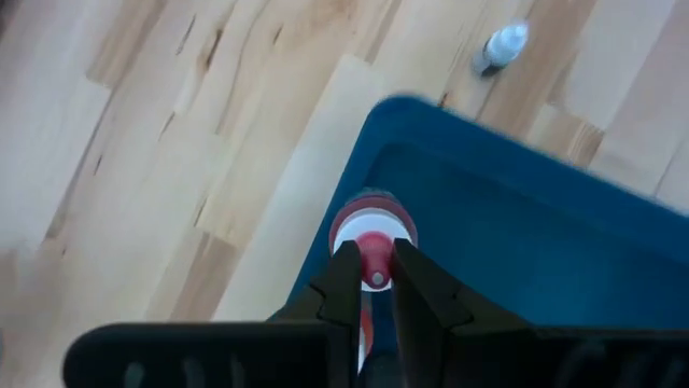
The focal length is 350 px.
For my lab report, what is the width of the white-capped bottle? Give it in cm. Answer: about 1.7 cm
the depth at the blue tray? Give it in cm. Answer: about 22.4 cm
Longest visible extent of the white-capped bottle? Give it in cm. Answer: about 4.1 cm
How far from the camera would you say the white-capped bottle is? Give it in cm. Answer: about 18.8 cm
